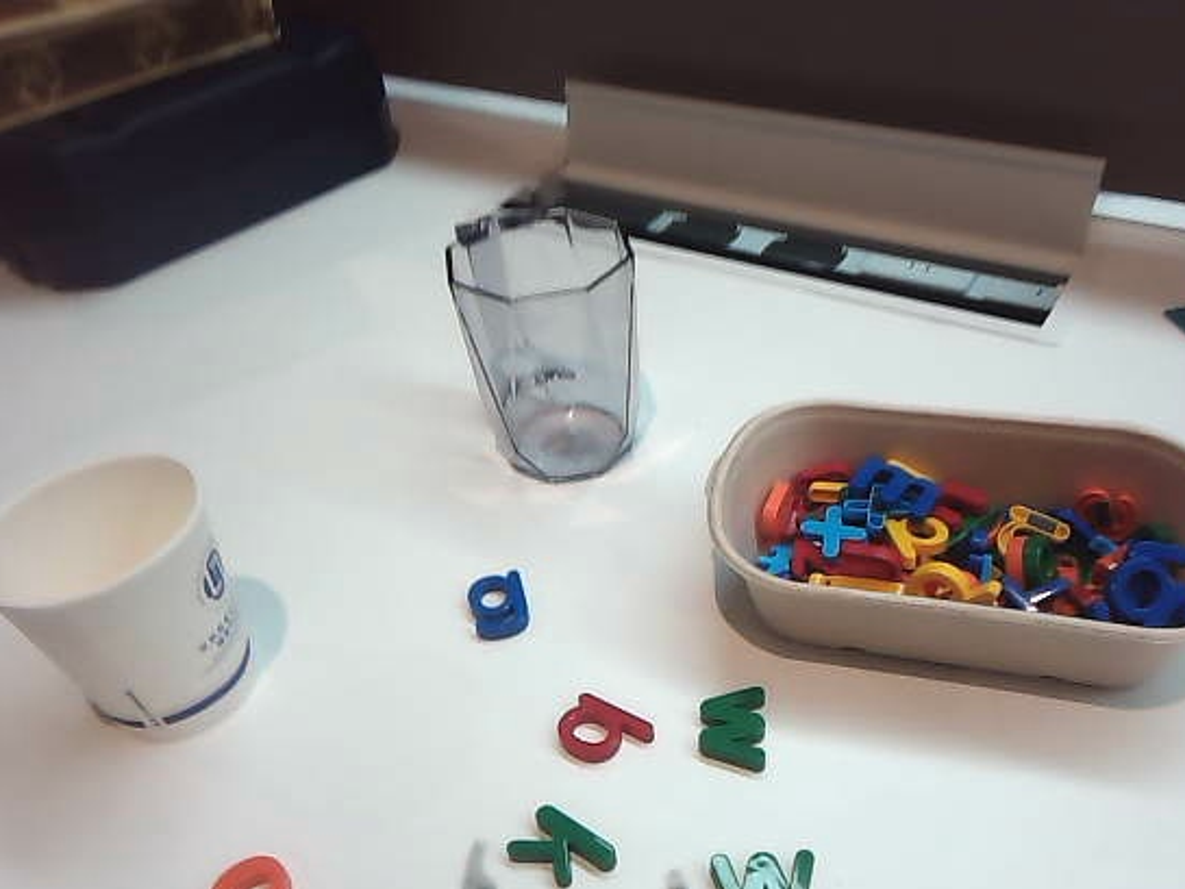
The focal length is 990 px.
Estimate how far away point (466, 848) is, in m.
0.33
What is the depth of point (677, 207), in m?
0.68
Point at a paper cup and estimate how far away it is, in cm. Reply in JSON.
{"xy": [138, 650], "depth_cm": 32.9}
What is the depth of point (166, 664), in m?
0.34
